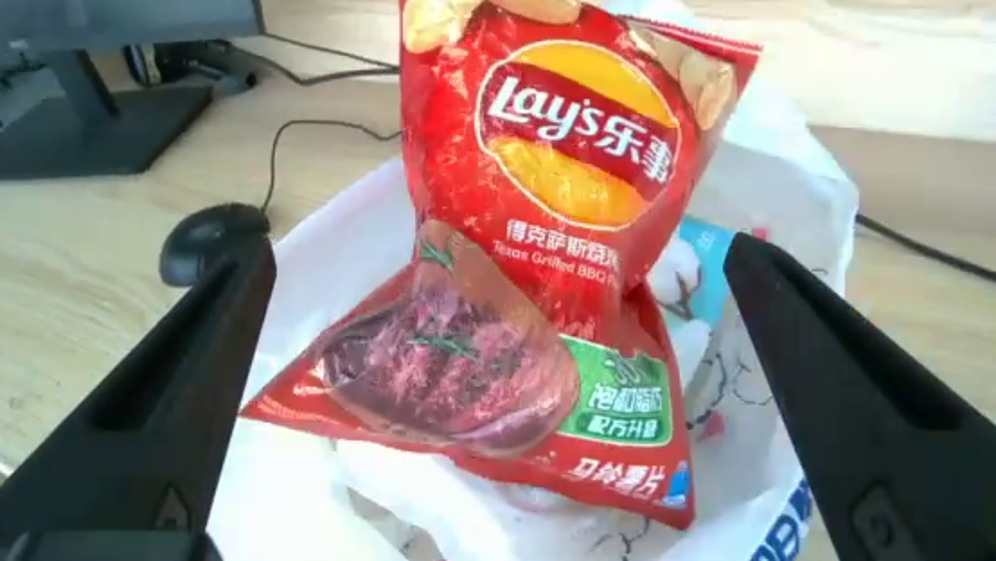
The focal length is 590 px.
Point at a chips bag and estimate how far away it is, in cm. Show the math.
Position in the image: (493, 365)
Endpoints: (466, 469), (585, 5)
Span in the image = √((585 − 466)² + (469 − 5)²) = 479 px
True span ≈ 16.2 cm
Depth = focal length × true span ÷ span in the image = 590 × 16.2 ÷ 479 = 20.0 cm
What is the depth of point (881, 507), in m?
0.079
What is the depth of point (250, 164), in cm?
56.6
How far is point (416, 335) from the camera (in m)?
0.177
